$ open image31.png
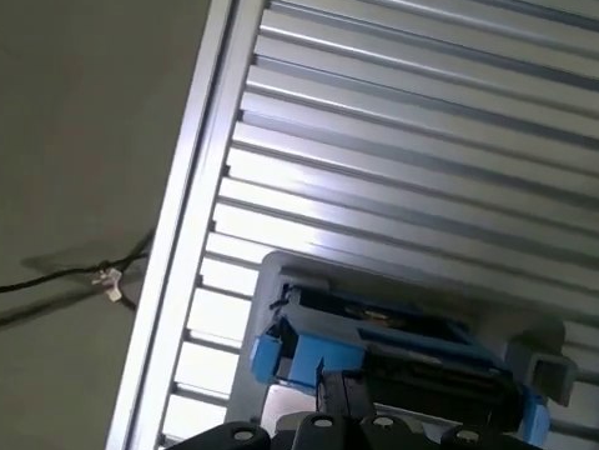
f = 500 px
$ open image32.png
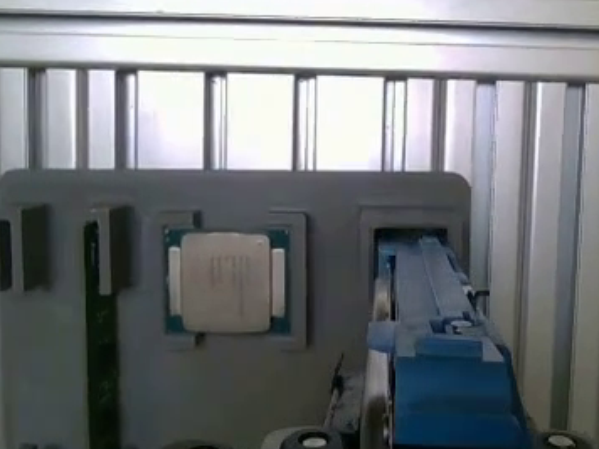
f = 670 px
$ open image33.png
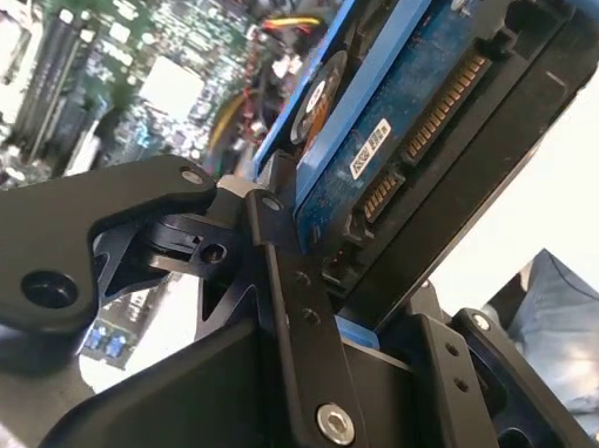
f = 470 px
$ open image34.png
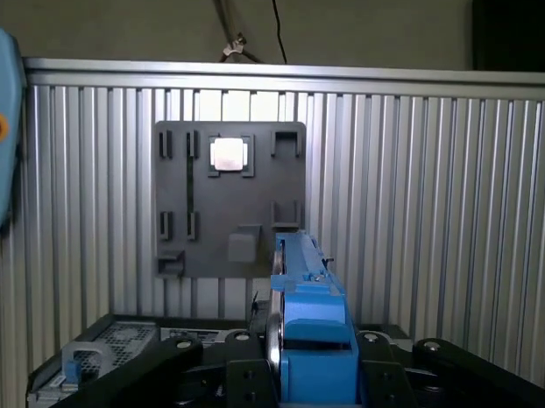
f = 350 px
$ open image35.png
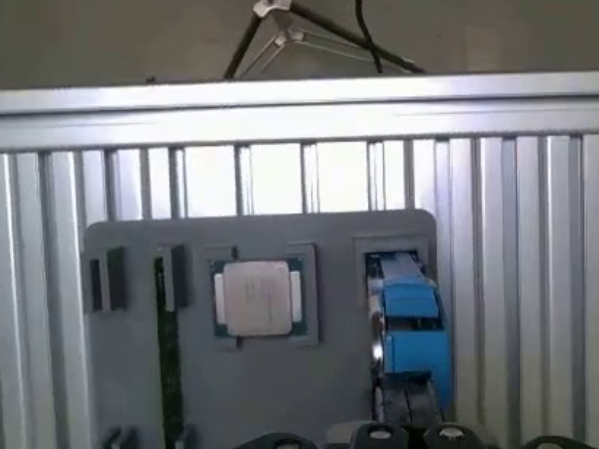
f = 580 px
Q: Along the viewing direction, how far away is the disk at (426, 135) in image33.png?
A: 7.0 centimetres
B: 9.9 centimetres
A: B
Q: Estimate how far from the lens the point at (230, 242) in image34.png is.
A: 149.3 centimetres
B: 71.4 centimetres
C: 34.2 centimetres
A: C
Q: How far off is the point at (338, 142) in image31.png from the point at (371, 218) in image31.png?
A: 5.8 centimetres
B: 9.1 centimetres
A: A
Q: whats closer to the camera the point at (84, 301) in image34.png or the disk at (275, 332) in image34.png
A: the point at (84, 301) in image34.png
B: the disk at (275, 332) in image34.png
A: B
